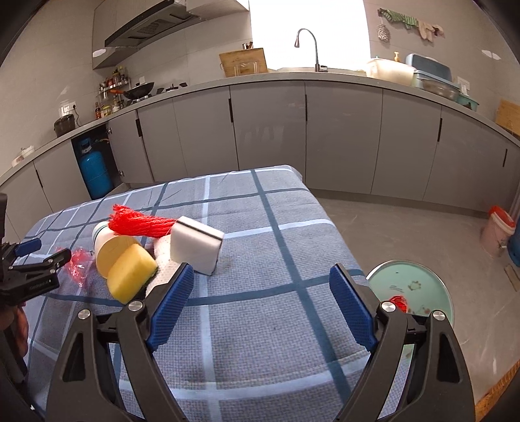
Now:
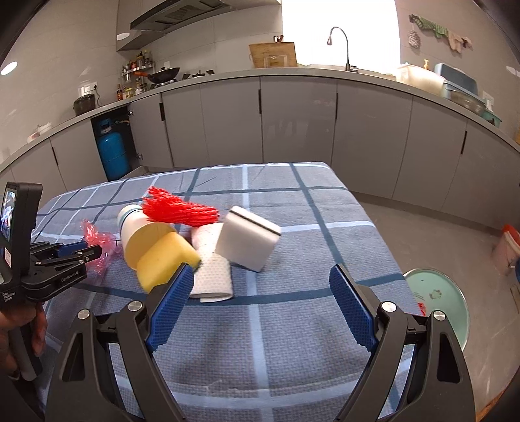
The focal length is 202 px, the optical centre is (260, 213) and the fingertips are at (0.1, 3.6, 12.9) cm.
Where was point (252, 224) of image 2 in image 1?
[196, 231]
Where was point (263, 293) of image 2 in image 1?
[213, 295]
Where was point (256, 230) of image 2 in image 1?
[199, 237]
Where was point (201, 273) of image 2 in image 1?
[158, 279]
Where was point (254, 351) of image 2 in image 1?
[203, 347]
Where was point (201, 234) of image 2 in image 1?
[161, 244]
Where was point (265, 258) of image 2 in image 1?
[212, 262]
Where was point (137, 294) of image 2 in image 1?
[110, 301]
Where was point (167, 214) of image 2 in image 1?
[129, 227]
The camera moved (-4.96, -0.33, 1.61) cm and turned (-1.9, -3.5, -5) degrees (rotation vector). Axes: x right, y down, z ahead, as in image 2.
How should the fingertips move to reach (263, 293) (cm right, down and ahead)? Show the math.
Same point in image 1: (213, 295)
Lens distortion: too large to triangulate
Estimated depth ≈ 19.6 cm
Right of the camera ≈ 0.3 cm
Down from the camera ≈ 8.3 cm
Offset = (right, down, depth) - fingertips = (0.3, 8.3, 19.6) - (0.1, 3.6, 12.9) = (0.2, 4.7, 6.7) cm
Between the fingers? no
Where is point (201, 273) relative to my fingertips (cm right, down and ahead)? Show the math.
Same point in image 1: (158, 279)
Lens distortion: too large to triangulate
Estimated depth ≈ 19.8 cm
Right of the camera ≈ -6.1 cm
Down from the camera ≈ 6.3 cm
Offset = (right, down, depth) - fingertips = (-6.1, 6.3, 19.8) - (0.1, 3.6, 12.9) = (-6.2, 2.7, 6.9) cm
Between the fingers? no
